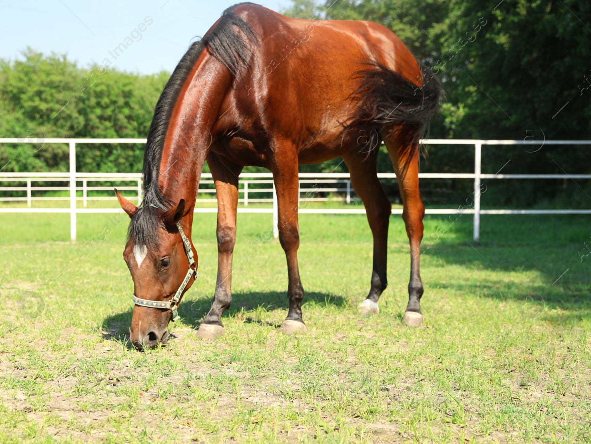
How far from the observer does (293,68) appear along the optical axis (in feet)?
12.5

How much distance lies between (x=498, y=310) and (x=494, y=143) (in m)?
6.27

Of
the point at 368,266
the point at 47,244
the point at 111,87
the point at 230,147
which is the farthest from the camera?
the point at 111,87

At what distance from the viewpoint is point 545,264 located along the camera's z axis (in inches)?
296

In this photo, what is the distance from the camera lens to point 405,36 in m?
27.6

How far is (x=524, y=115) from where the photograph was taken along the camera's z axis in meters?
15.8

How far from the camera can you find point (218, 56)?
3.48 metres

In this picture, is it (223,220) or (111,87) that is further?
(111,87)

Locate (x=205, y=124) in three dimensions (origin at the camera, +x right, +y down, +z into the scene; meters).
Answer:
(-0.58, -0.63, 3.35)

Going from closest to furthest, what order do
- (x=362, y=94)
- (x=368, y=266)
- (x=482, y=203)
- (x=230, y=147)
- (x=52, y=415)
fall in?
(x=52, y=415) < (x=230, y=147) < (x=362, y=94) < (x=368, y=266) < (x=482, y=203)

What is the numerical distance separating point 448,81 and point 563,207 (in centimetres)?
1092

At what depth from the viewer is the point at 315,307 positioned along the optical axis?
466 cm

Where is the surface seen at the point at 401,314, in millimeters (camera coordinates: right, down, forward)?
(911, 800, 4531)

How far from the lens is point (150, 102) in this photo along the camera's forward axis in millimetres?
28397

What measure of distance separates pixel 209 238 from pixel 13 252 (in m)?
3.58

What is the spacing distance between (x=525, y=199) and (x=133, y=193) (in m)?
14.1

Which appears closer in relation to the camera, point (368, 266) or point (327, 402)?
point (327, 402)

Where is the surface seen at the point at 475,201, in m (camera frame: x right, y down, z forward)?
(3.44, -0.40, 10.12)

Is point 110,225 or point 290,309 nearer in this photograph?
point 290,309

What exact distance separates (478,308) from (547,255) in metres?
4.39

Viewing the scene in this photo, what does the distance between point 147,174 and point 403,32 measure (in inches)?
1061

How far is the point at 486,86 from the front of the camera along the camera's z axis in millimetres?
16818

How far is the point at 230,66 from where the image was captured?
3.49 metres
